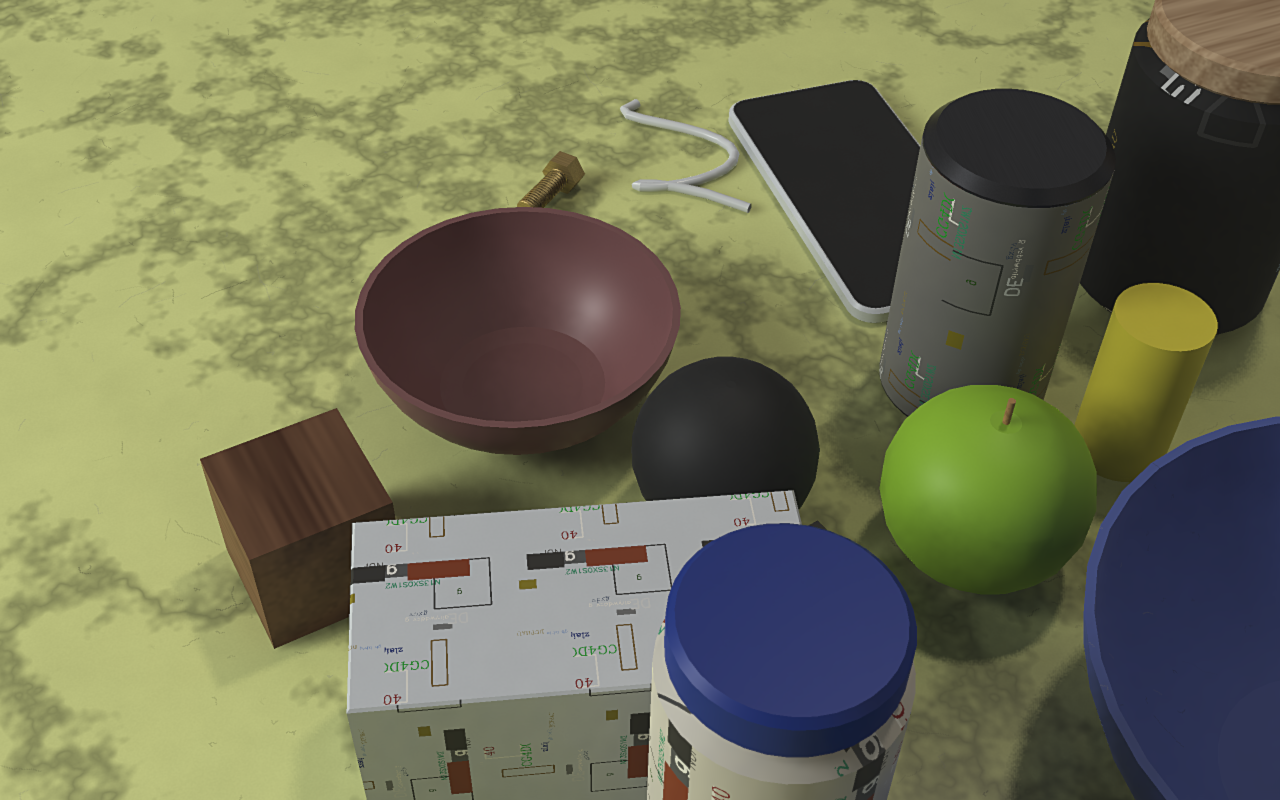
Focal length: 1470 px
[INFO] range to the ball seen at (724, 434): 0.491 meters.
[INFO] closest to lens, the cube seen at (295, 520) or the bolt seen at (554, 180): The cube.
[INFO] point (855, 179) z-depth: 0.675 meters.
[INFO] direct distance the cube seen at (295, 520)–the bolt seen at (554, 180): 0.244 meters.
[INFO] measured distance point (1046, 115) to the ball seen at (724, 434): 0.162 meters.
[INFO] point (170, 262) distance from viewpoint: 0.639 meters.
